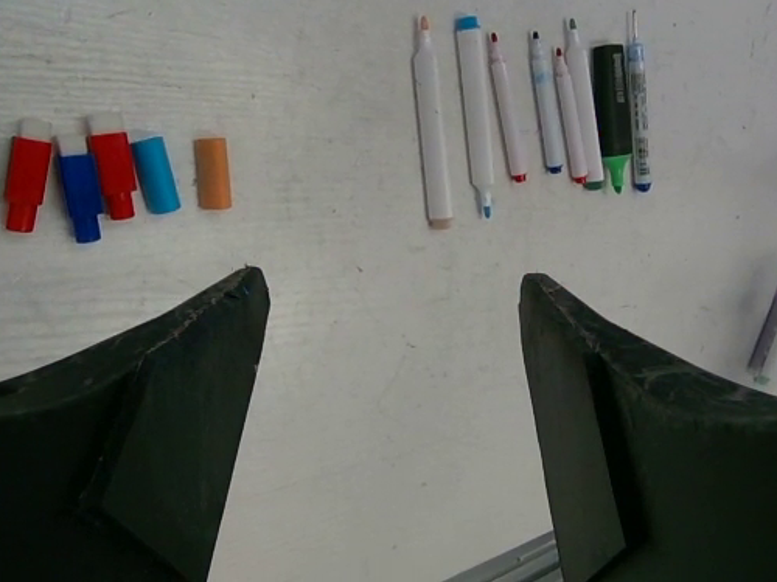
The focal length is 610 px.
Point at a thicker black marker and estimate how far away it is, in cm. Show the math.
Position in the image: (609, 104)
Endpoints: (605, 46), (622, 186)
Size in pixels = sqrt((622 - 605)^2 + (186 - 46)^2) = 141 px
Physical size ≈ 9.4 cm
Distance = focal length * physical size / size in pixels = 610 * 9.4 / 141 = 40.7 cm
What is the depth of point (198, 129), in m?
0.259
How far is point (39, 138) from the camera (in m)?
0.224
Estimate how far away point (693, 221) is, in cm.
49.7
